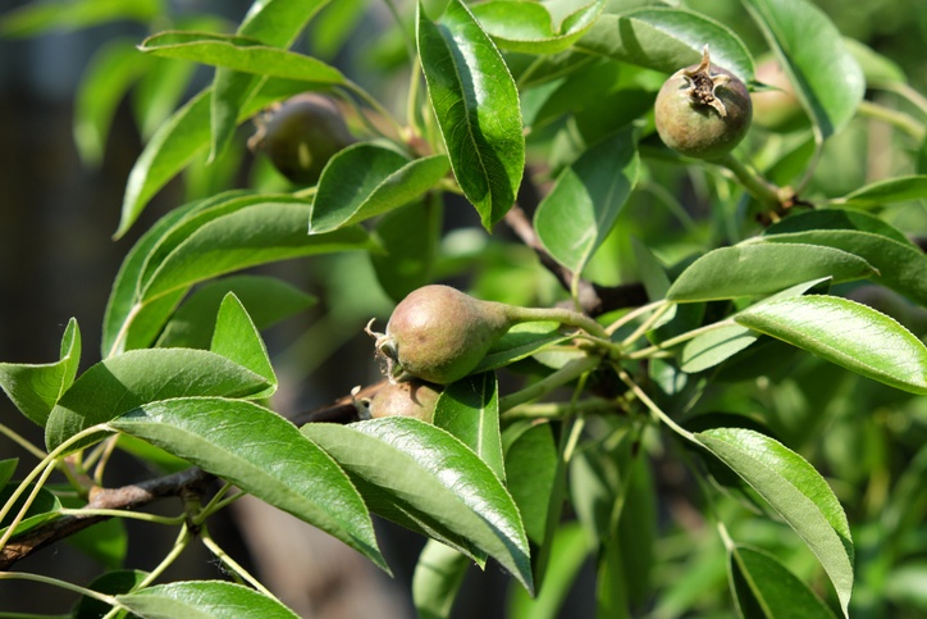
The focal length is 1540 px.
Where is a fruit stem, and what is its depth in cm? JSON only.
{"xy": [556, 317], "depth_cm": 37.3}
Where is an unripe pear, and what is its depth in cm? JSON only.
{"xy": [703, 110], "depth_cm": 37.1}
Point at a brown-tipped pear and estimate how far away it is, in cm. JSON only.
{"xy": [455, 333], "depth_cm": 34.7}
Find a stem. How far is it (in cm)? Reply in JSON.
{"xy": [549, 382], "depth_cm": 37.7}
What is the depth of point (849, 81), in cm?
44.1
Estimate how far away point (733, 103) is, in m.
0.372
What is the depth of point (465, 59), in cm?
37.2
